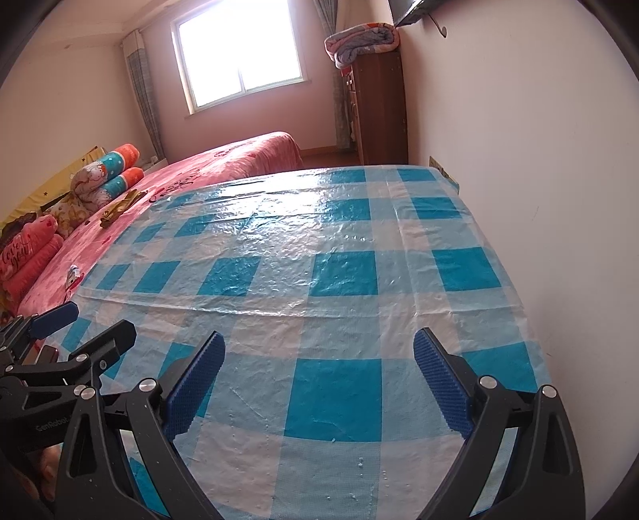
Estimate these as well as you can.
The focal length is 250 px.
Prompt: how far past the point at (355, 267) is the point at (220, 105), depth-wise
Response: 196.0cm

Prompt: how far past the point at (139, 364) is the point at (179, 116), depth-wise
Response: 204.3cm

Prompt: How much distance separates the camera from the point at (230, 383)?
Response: 14.8cm

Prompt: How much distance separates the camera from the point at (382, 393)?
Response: 13.2cm

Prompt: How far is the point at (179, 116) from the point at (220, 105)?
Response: 57.5cm

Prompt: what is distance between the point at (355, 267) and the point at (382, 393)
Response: 11.5cm

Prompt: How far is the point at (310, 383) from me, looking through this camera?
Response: 14.4cm

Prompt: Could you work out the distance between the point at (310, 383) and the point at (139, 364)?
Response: 15.6cm

